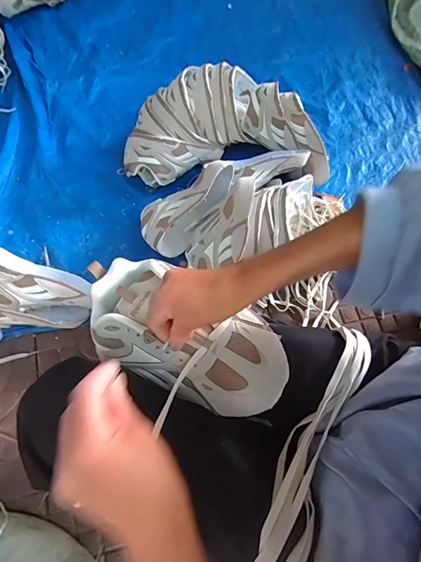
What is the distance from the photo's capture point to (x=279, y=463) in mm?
371

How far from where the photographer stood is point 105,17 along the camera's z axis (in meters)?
1.035

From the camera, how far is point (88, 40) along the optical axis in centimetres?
101.3

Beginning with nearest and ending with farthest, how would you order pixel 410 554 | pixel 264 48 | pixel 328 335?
pixel 410 554 → pixel 328 335 → pixel 264 48

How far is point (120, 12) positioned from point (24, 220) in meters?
0.730

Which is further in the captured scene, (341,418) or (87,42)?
(87,42)

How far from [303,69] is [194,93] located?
0.450m

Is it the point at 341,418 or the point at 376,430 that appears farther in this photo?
the point at 341,418

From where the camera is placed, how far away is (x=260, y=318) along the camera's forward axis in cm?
41.9

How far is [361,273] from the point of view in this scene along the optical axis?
34.3cm

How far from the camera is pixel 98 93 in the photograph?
95.0 centimetres

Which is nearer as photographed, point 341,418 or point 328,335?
point 341,418

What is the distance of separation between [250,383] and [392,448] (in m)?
0.139

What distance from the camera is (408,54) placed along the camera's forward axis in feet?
3.471

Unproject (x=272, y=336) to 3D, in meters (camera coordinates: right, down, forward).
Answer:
(0.071, 0.064, 0.403)

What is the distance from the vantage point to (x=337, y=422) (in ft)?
1.224

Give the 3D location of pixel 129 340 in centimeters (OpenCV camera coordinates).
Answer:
(-8.8, 6.5, 37.9)

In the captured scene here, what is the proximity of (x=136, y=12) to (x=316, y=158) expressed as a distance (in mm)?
753

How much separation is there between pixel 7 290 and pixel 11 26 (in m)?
0.842

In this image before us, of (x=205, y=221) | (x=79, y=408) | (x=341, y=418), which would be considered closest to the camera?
(x=79, y=408)

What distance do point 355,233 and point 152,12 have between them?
1.129 m

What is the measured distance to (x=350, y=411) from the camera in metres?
0.364

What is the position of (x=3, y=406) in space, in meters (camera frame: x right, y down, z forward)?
(-0.399, 0.241, 0.672)
